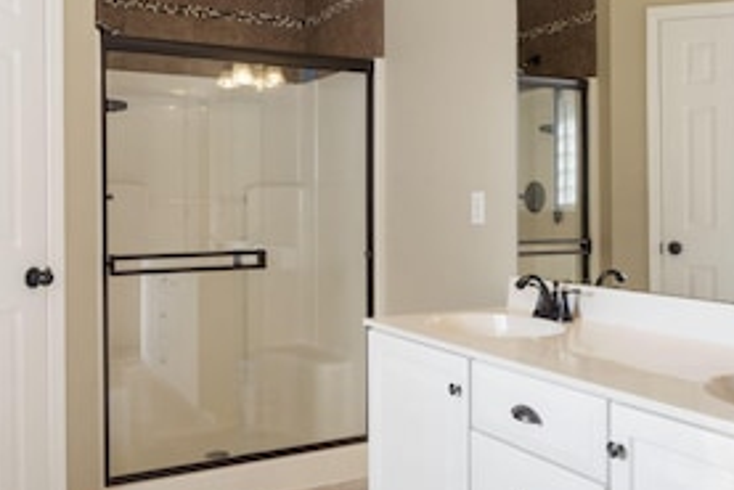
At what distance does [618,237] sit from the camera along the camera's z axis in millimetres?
2162

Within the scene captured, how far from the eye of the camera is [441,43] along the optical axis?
292cm

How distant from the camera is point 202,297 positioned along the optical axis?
10.8 feet

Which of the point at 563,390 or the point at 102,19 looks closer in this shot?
the point at 563,390

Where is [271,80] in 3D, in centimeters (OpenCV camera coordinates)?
(-40, -70, 333)

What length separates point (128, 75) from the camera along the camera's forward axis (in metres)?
2.99

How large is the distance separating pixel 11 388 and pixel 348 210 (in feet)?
5.00

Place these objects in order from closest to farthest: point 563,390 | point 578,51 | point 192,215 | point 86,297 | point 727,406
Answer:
point 727,406
point 563,390
point 578,51
point 86,297
point 192,215

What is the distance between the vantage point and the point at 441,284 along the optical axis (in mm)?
2976

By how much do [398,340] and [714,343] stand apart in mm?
820

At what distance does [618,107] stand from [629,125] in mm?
68

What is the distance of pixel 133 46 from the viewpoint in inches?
116

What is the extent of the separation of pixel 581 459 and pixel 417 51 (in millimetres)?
1955

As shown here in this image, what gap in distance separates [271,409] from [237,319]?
42 cm

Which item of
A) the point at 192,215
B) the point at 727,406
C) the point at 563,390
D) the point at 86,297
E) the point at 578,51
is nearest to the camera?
the point at 727,406

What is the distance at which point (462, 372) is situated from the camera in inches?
76.0

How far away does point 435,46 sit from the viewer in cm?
296

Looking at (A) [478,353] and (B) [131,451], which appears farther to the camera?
(B) [131,451]

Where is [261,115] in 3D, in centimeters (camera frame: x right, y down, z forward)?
(-44, -56, 334)

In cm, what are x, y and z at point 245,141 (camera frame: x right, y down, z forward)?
(-50, -44, 331)

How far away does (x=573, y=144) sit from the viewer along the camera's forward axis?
7.59ft

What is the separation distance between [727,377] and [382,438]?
1060 millimetres

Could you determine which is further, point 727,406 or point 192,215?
point 192,215
